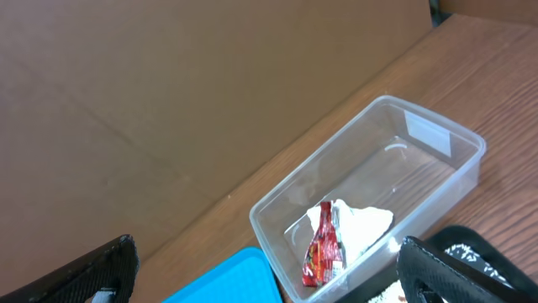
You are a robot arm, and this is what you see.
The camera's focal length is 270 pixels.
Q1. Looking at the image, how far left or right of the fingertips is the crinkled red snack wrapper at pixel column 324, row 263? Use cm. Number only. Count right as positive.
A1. 8.7

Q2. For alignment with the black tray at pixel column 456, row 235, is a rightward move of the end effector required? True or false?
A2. true

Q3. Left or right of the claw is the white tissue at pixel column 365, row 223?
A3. right

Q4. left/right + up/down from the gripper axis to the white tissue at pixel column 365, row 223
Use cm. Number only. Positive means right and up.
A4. (15.5, -21.3)

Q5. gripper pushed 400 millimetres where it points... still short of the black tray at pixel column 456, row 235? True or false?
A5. false

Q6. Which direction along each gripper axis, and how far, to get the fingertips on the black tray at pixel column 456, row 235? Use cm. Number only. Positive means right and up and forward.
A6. (25.1, -18.0, 21.0)

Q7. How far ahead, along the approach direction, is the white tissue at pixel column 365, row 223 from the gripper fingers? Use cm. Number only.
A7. 27.4

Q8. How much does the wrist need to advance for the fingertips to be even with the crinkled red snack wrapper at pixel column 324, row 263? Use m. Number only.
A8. 0.239

